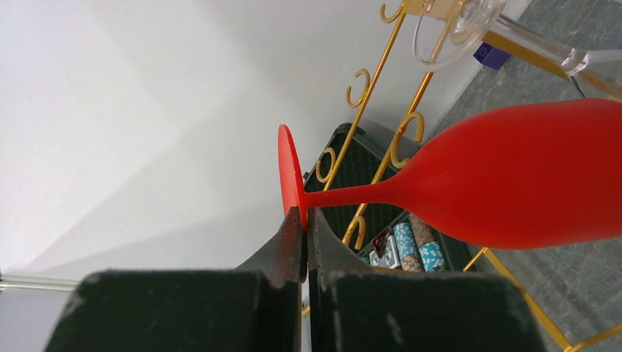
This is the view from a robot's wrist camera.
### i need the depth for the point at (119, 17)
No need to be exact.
Around 52 centimetres.

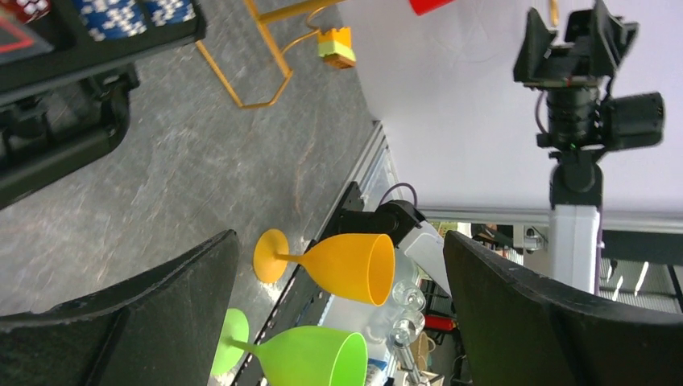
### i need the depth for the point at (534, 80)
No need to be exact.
Around 42 centimetres.

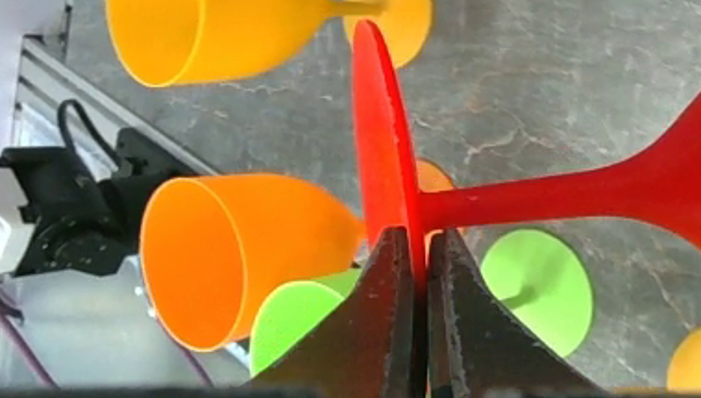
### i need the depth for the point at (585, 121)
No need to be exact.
Around 41 centimetres.

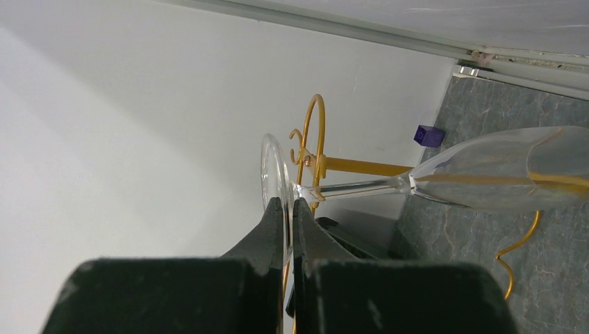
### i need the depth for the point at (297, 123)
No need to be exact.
Around 60 centimetres.

